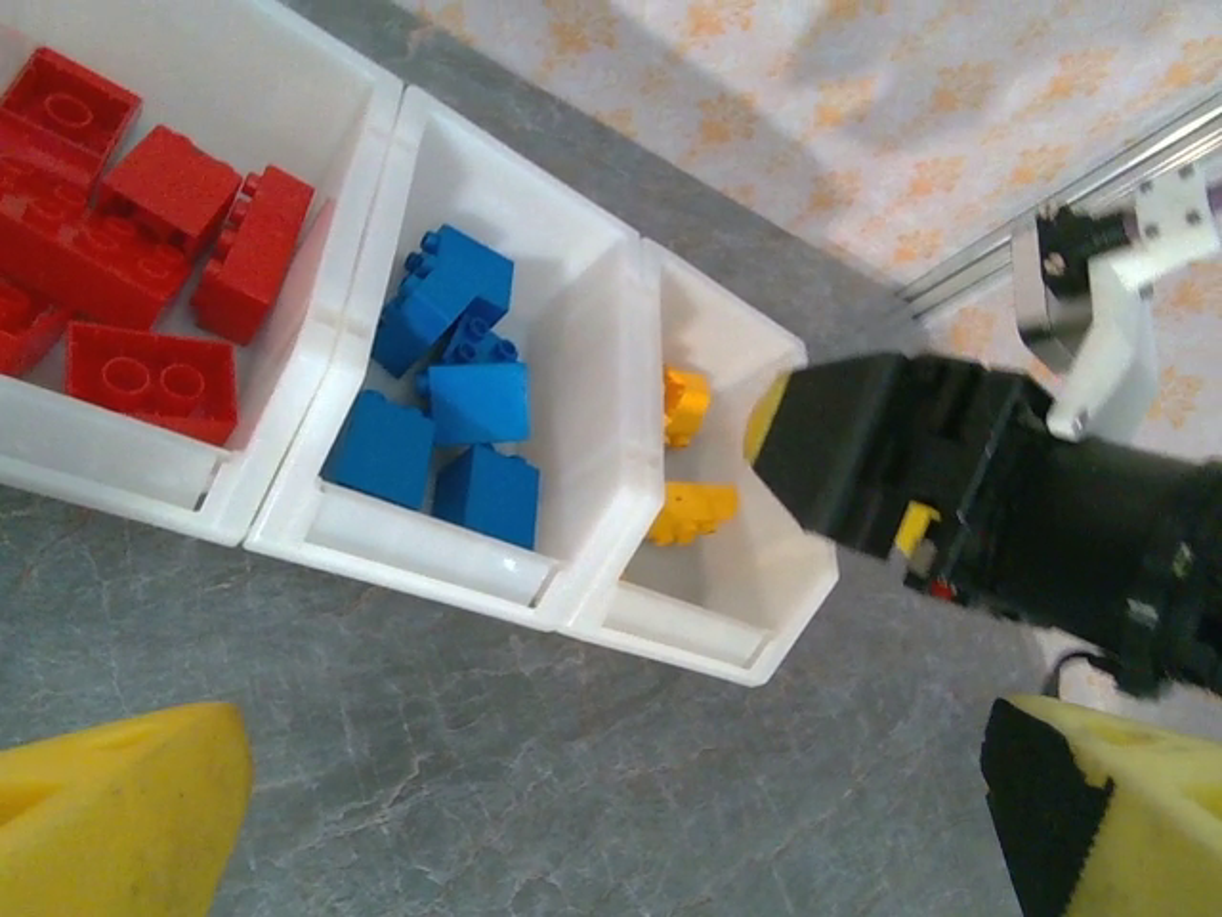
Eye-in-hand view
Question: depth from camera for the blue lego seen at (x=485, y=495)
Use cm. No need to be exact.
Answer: 29

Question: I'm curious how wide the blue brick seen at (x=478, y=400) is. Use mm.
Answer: 38

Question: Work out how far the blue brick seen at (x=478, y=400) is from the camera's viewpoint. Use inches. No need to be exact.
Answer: 12

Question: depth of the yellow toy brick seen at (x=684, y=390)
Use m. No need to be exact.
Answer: 0.40

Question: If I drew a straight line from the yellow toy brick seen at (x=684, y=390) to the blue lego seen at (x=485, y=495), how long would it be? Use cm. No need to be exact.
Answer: 15

